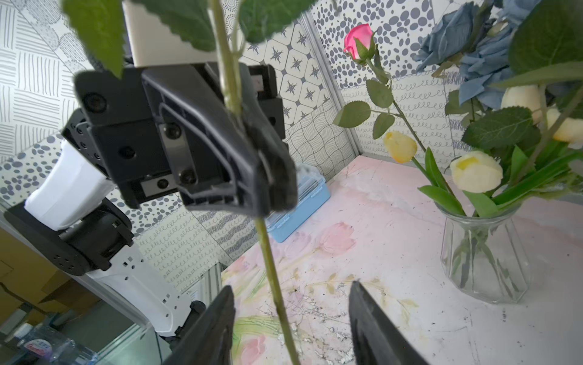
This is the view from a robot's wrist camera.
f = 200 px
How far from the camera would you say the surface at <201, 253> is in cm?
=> 75.8cm
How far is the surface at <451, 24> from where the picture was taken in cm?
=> 25.1cm
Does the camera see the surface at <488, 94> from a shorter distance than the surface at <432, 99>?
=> yes
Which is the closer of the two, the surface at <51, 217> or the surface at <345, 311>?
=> the surface at <51, 217>
